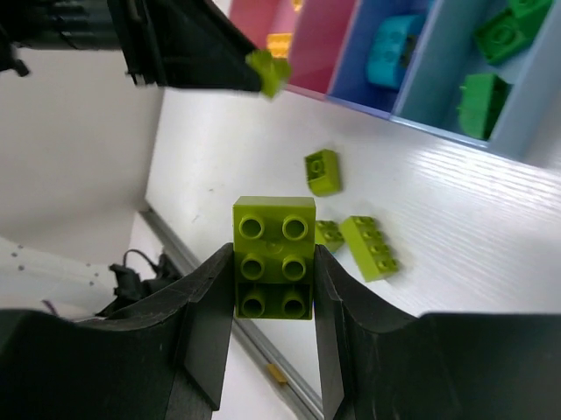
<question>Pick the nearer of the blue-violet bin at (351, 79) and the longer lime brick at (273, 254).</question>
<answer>It's the longer lime brick.</answer>
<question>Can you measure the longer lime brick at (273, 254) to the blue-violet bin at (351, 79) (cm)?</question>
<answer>Just about 23.7 centimetres.</answer>
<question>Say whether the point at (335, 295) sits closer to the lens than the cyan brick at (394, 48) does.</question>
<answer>Yep</answer>
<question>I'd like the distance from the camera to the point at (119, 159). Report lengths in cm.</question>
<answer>Close to 79.1 centimetres.</answer>
